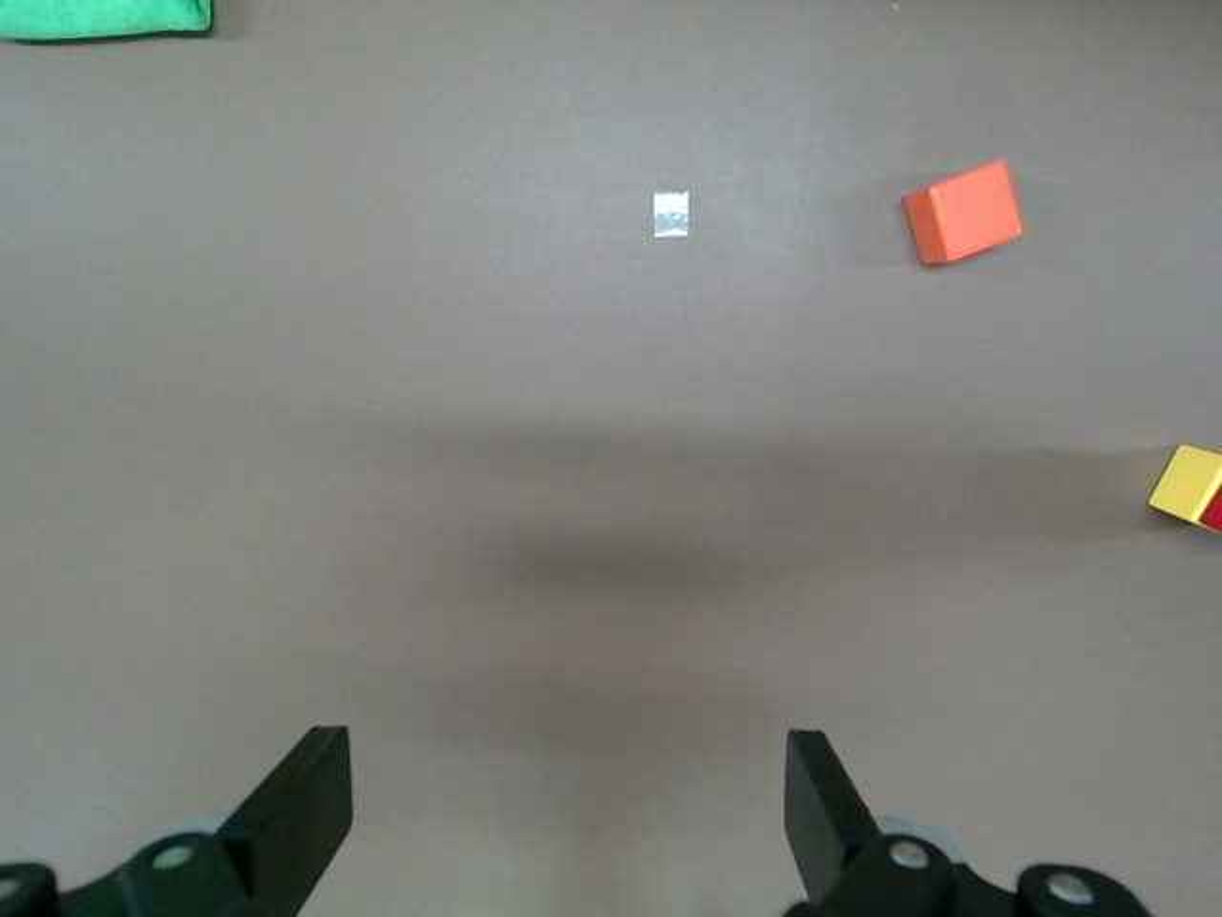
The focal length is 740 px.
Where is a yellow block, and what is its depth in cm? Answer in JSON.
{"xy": [1190, 482], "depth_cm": 52.4}
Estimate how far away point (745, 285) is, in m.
0.53
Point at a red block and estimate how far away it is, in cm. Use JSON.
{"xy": [965, 214], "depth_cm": 46.9}
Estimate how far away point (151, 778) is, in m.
0.65
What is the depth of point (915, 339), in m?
0.53
